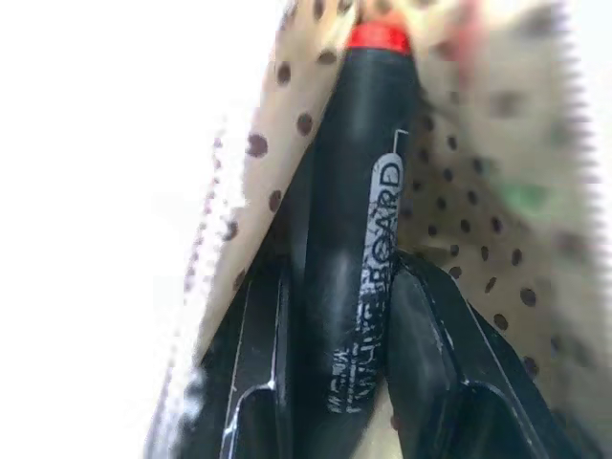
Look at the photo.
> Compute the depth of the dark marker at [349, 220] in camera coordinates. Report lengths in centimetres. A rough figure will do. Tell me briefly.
The camera is 8 cm from the dark marker at [349, 220].
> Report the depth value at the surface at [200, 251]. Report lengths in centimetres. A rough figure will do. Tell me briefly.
6 cm.
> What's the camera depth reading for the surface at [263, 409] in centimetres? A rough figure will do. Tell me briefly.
6 cm from the camera.
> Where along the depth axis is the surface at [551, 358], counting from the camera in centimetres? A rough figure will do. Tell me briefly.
Somewhere near 7 cm.
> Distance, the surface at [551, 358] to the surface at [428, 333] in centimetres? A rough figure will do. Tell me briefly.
About 2 cm, straight-line.
